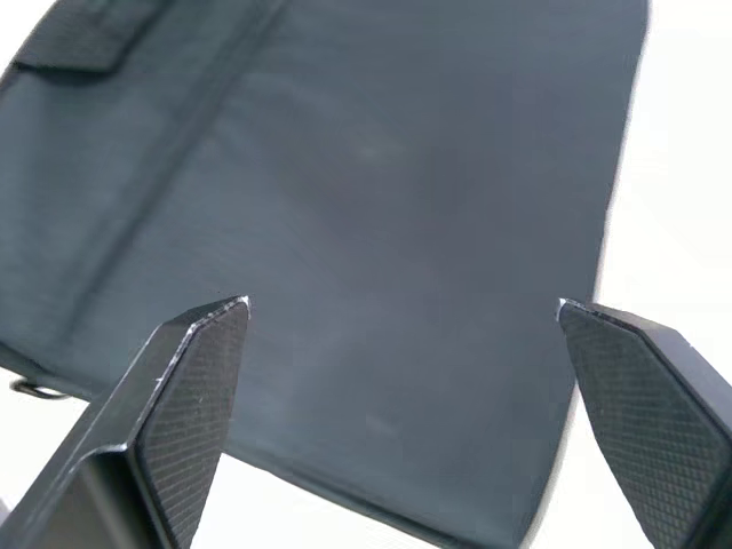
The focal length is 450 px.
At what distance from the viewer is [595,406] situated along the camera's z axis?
9.0 cm

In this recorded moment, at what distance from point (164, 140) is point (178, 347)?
0.656 feet

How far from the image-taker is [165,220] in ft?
0.711

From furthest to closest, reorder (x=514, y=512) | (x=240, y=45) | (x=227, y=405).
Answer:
(x=240, y=45), (x=514, y=512), (x=227, y=405)

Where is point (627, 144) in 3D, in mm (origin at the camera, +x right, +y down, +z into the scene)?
(153, -76, 262)

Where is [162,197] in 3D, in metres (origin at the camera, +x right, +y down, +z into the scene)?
(-0.101, -0.038, 0.221)

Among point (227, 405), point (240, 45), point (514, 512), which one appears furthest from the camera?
point (240, 45)

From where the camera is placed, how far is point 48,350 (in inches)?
7.44

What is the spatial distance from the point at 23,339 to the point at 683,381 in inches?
9.08

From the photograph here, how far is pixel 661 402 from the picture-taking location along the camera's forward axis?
6.9 cm

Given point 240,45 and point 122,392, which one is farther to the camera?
point 240,45

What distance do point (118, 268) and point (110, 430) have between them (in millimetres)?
169

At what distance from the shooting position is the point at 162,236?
8.39 inches

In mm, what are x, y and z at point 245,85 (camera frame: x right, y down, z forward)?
(-68, -105, 248)

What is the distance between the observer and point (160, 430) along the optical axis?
6.2cm

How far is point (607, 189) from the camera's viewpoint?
24.3cm

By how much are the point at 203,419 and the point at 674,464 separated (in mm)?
75

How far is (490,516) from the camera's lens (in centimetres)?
17.5

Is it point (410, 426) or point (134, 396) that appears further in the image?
point (410, 426)

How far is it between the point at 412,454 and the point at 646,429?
0.122 meters

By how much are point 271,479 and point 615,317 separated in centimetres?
14.5

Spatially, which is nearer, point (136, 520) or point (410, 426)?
point (136, 520)

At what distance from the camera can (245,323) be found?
104 millimetres
